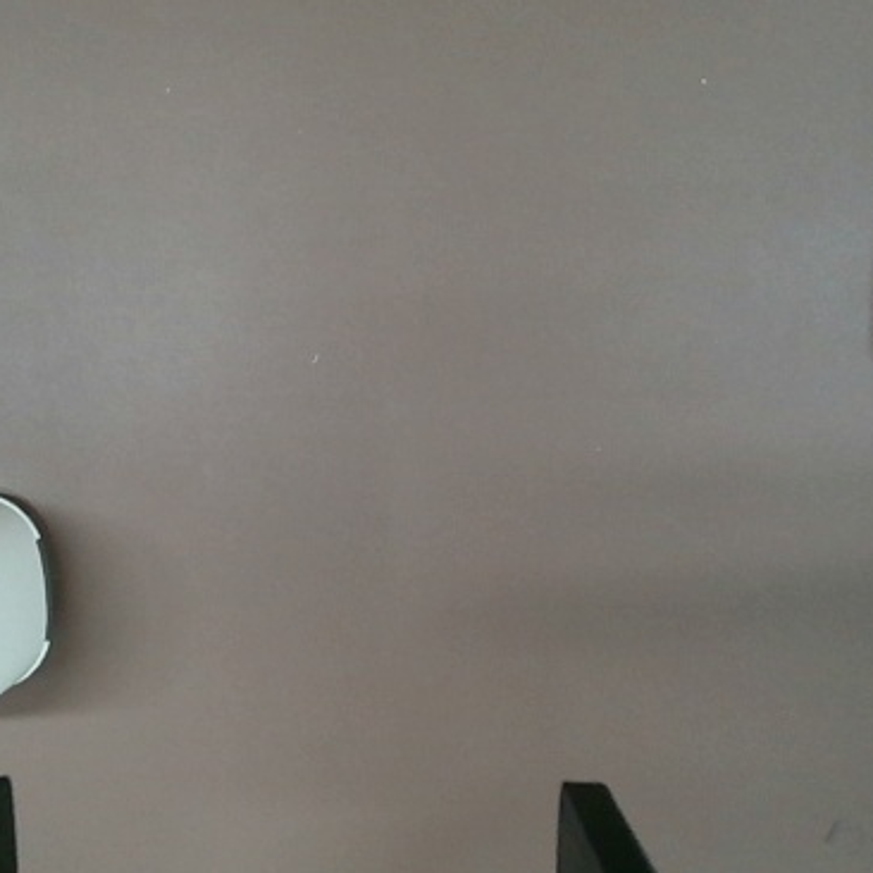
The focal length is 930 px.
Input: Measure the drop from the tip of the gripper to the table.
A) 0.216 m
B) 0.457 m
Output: B)
